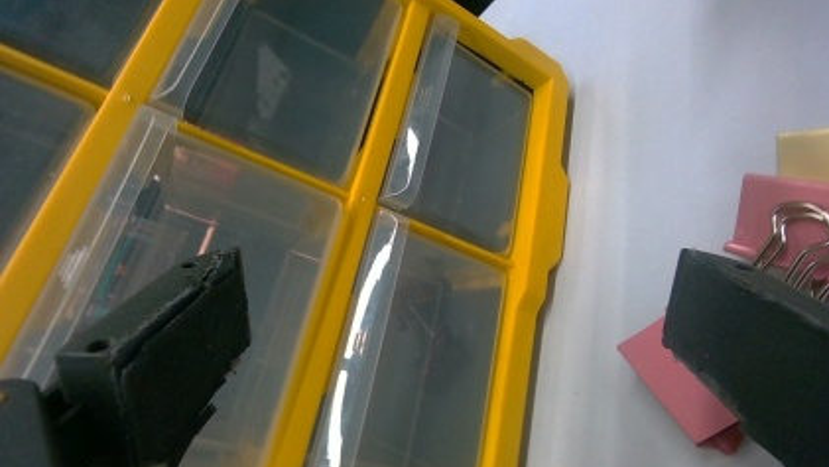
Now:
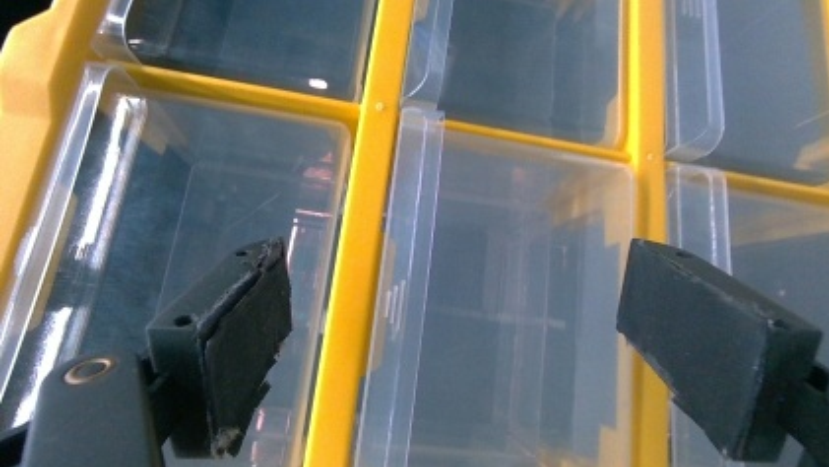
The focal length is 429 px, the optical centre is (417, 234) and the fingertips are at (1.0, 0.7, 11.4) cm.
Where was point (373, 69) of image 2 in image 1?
[130, 64]
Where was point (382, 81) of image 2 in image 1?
[137, 77]
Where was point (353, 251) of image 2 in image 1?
[52, 216]
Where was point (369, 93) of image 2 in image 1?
[119, 83]
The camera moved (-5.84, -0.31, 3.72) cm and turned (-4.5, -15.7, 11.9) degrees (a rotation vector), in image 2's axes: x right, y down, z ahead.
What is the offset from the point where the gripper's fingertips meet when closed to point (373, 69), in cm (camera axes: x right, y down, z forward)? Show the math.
In image 1: (130, 64)
Lens distortion: small
Corrected for the turn = (130, 64) rotated by (4.5, 15.7, -11.9) degrees = (244, 96)
Disparity in x = 244 - 373 = -129 px
Pixels from centre = 244 - 417 = -173 px
Depth = (focal length * move right - pixels from centre * move ahead) / disparity = (429 * (-5.84) - (-173) * 3.72) / (-129) = (-2505.36 - (-643.56)) / (-129) = -1861.8 / (-129) = 14.4 cm
Right of the camera = (x - centre x) * depth / focal length = (373 - 417) * 14.4 / 429 = -1.5 cm
Down from the camera = (y - centre y) * depth / focal length = (69 - 234) * 14.4 / 429 = -5.5 cm
Offset = (right, down, depth) - fingertips = (-1.5, -5.5, 14.4) - (1.0, 0.7, 11.4) = (-2.5, -6.2, 3.0) cm
Would the fingertips close on that exact spot? no
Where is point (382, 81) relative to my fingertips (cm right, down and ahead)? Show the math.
In image 1: (137, 77)
Lens distortion: small
Corrected for the turn = (137, 77) rotated by (4.5, 15.7, -11.9) degrees = (252, 105)
Disparity in x = 252 - 382 = -130 px
Pixels from centre = 252 - 417 = -165 px
Depth = (focal length * move right - pixels from centre * move ahead) / disparity = (429 * (-5.84) - (-165) * 3.72) / (-130) = (-2505.36 - (-613.8)) / (-130) = -1891.56 / (-130) = 14.6 cm
Right of the camera = (x - centre x) * depth / focal length = (382 - 417) * 14.6 / 429 = -1.2 cm
Down from the camera = (y - centre y) * depth / focal length = (81 - 234) * 14.6 / 429 = -5.2 cm
Offset = (right, down, depth) - fingertips = (-1.2, -5.2, 14.6) - (1.0, 0.7, 11.4) = (-2.2, -5.9, 3.2) cm
Would the fingertips close on that exact spot? no
